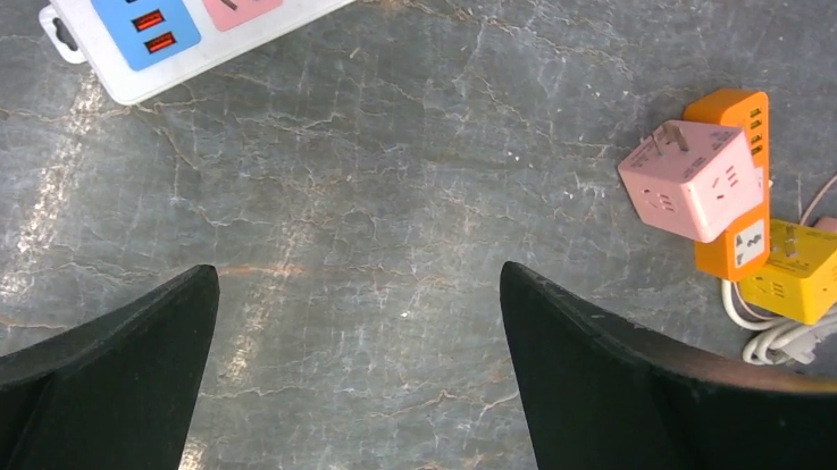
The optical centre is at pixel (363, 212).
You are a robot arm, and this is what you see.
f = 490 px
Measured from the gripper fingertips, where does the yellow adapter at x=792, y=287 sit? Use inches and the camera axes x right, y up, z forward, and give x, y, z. (14.3, -1.8, 10.2)
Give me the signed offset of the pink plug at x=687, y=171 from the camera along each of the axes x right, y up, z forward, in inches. (8.6, 1.1, 12.8)
